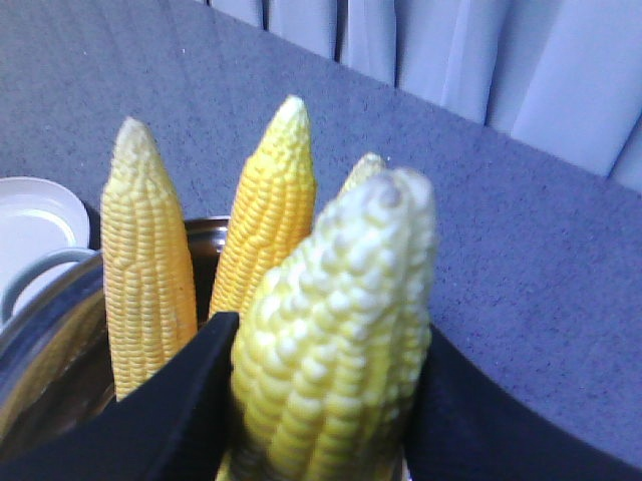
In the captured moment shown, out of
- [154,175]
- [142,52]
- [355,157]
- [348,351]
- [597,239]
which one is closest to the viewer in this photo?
[348,351]

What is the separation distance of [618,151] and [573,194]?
0.055 metres

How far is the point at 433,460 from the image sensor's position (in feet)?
0.283

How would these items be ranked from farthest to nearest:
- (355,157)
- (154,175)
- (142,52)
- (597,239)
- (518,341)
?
1. (142,52)
2. (355,157)
3. (597,239)
4. (518,341)
5. (154,175)

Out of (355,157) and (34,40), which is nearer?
(355,157)

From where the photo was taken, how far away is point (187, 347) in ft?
0.317

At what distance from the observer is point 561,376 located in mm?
379

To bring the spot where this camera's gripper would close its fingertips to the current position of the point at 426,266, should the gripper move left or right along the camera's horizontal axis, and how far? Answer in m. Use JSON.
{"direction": "right", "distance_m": 0.018}

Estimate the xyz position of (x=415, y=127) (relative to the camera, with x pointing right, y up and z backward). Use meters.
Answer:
(0.106, 0.110, -0.566)

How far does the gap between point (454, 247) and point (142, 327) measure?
292mm

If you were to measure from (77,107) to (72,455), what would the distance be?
2.150 ft

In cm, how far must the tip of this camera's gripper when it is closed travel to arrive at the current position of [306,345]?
4.0

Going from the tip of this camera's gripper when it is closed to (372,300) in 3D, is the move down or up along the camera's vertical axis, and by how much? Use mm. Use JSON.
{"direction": "up", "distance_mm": 18}

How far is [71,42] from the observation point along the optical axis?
0.732 m

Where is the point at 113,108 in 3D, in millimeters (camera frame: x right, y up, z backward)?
(-259, 145, -623)

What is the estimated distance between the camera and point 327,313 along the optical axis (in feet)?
0.263

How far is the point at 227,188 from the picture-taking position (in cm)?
52.4

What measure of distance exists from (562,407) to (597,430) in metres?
0.026

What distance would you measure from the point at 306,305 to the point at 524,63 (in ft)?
1.552

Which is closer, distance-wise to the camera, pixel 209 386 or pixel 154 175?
pixel 209 386

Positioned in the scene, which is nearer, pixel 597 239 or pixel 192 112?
pixel 597 239

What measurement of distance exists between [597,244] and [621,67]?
0.500ft

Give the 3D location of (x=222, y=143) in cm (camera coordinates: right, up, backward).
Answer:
(-11.4, 9.2, -56.9)

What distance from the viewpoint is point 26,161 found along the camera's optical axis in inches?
22.40

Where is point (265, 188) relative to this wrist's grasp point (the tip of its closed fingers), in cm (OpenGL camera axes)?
(-2.8, 4.8, -12.3)

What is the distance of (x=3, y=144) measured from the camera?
1.940 feet

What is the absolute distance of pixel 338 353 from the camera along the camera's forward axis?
8.1 cm
